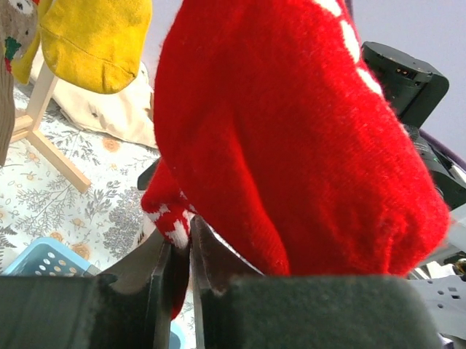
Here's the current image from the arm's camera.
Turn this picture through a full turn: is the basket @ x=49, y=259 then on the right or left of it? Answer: Left
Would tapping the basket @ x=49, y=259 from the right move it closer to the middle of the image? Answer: No
